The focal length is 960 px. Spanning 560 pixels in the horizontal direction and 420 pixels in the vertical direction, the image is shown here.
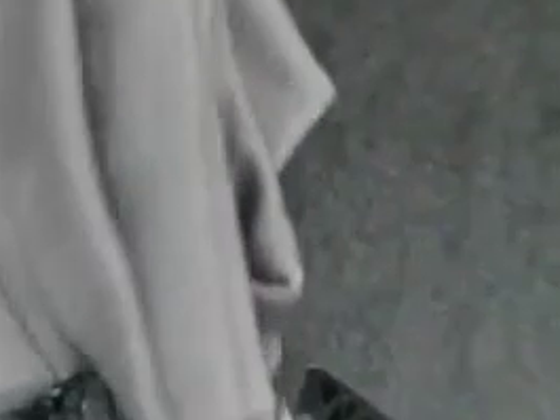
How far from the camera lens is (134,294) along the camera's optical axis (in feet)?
0.44

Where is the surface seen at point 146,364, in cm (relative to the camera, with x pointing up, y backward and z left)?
(-2.2, -13.3, 1.9)

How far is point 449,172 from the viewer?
0.471 ft

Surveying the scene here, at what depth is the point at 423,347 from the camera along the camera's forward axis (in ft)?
0.49

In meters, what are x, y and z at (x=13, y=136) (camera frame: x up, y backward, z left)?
(0.011, -0.135, 0.038)

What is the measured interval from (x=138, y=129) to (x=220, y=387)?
38 mm

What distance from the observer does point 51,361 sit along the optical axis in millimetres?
140

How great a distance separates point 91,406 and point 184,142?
38 mm

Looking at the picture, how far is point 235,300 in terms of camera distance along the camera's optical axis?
0.14m

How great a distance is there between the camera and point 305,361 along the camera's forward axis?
0.15 meters

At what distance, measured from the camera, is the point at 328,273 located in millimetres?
146

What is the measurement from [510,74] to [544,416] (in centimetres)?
5.3

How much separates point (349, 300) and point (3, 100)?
59mm

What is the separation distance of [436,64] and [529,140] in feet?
0.06

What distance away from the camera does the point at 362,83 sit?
0.457ft

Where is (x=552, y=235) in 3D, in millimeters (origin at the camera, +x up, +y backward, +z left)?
(-4, -147, -39)

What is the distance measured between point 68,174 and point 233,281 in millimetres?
28

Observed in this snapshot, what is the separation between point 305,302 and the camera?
0.15 metres
